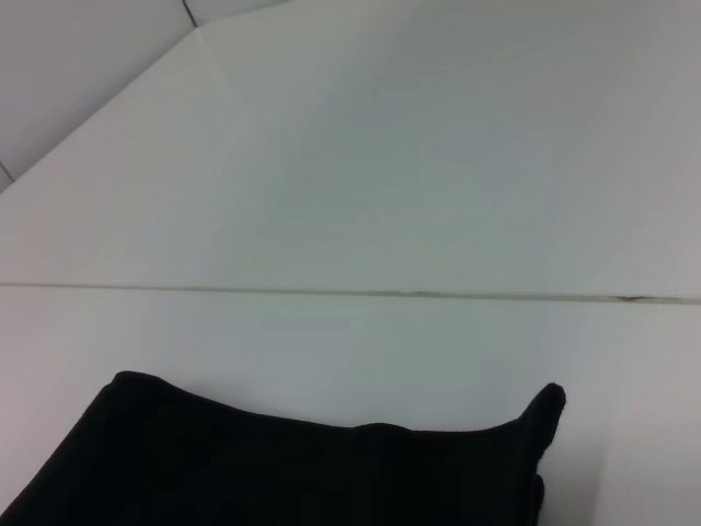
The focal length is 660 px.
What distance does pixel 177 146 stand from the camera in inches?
27.50

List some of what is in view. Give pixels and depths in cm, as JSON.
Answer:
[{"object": "black shirt", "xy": [329, 471], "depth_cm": 30.0}]

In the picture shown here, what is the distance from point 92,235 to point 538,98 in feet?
1.317

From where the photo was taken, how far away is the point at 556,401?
292 mm

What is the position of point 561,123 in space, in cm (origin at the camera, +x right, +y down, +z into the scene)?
(14.5, -10.1, 47.2)

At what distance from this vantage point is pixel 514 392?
307mm

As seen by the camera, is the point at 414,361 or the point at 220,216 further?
the point at 220,216

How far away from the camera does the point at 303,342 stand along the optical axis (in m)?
0.386

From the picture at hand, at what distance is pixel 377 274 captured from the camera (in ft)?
1.349

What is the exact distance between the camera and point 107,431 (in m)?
0.359

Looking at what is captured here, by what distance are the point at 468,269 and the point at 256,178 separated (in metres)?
0.255

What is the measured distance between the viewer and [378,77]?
0.655 meters

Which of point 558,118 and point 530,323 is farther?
point 558,118

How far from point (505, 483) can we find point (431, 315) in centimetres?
11.9

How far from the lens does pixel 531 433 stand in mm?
281

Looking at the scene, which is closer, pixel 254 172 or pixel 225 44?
pixel 254 172

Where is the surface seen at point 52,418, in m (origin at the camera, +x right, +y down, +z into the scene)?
(-0.188, 0.094, 0.414)

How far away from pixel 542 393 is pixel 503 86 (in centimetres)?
32.5
